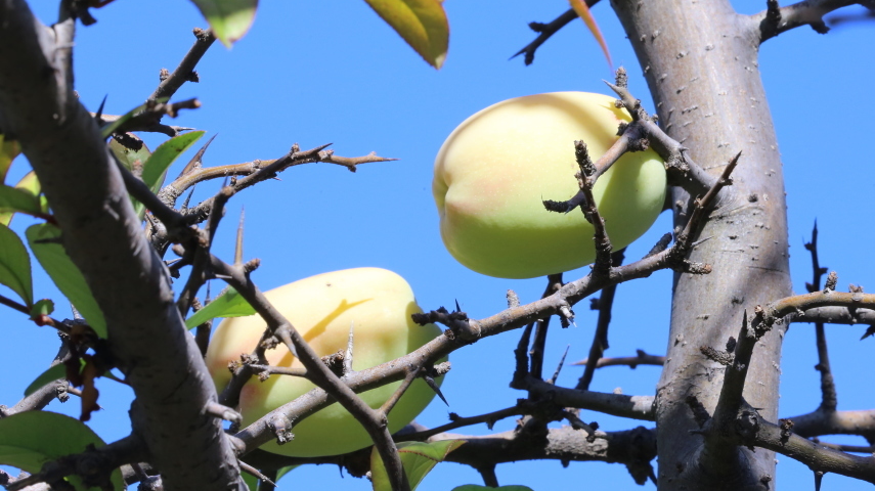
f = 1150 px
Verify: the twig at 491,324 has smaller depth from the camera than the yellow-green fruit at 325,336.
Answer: yep
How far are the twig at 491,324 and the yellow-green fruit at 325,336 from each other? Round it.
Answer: 0.10 m
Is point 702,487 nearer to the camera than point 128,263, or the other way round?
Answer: point 128,263
